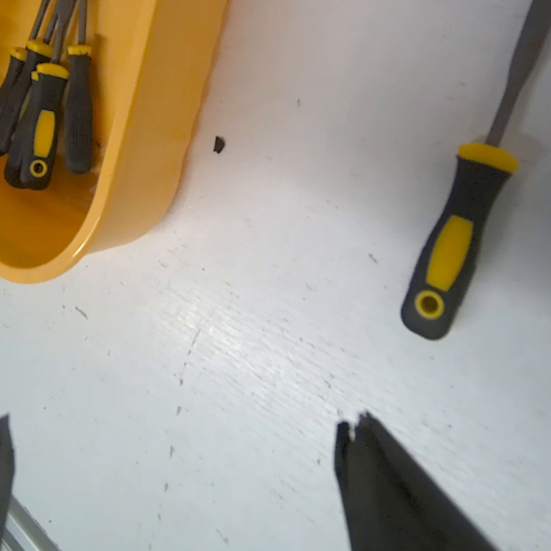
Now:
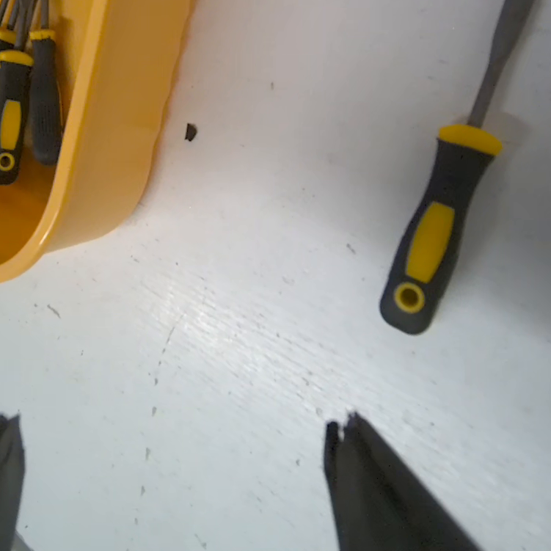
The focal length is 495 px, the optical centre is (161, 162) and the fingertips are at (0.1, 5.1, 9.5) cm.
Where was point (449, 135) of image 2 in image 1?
[468, 153]
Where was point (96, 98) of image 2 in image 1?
[136, 113]
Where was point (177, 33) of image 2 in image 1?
[208, 51]
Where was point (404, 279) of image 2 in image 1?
[425, 288]
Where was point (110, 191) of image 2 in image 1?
[142, 200]
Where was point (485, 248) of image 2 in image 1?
[502, 257]
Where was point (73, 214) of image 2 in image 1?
[109, 221]
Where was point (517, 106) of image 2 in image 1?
[533, 127]
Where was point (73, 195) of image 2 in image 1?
[112, 204]
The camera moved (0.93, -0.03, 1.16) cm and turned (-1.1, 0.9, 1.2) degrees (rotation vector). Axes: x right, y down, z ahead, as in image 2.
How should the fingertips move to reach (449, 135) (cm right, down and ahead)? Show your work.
Same point in image 1: (468, 153)
Lens distortion: small
With the camera's turn undone = (468, 153) rotated by (1.1, -0.9, -1.2) degrees = (457, 137)
Parallax in x = 457 − 449 = 8 px, too small to triangulate
Depth by eye ≈ 14.5 cm
Right of the camera = (x − centre x) × depth / focal length = (449 − 161) × 14.5 / 495 = 8.4 cm
Down from the camera = (y − centre y) × depth / focal length = (135 − 162) × 14.5 / 495 = -0.8 cm
Offset = (right, down, depth) − fingertips = (8.4, -0.8, 14.5) − (0.1, 5.1, 9.5) = (8.3, -5.9, 5.0) cm
Between the fingers? no
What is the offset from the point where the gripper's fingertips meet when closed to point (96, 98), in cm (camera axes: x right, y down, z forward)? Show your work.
Same point in image 1: (136, 113)
Lens distortion: small
With the camera's turn undone = (136, 113) rotated by (1.1, -0.9, -1.2) degrees = (127, 104)
Parallax in x = 127 − 96 = 31 px
Pixels from centre = 127 − 161 = -34 px
Depth = (focal length × move right − pixels from centre × move ahead) / parallax = (495 × 0.93 − (-34) × 1.16) / 31 = (460.35 − (-39.44)) / 31 = 499.79 / 31 = 16.1 cm
Right of the camera ≈ -2.1 cm
Down from the camera ≈ -1.9 cm
Offset = (right, down, depth) − fingertips = (-2.1, -1.9, 16.1) − (0.1, 5.1, 9.5) = (-2.2, -7.0, 6.6) cm
Between the fingers? no
